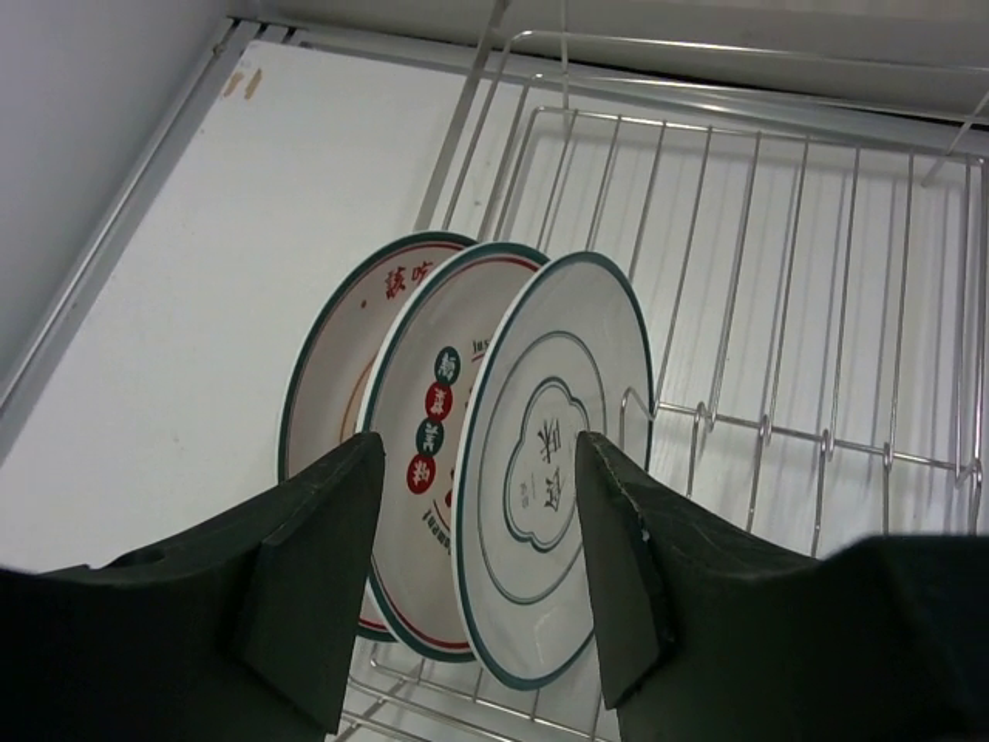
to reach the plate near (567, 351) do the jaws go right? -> Yes.
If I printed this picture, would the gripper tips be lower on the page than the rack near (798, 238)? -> Yes.
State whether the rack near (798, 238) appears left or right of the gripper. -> right
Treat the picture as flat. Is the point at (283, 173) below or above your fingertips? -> Above.
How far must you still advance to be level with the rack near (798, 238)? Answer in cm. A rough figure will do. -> 22
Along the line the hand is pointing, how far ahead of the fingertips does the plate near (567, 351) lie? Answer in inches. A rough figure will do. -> 4
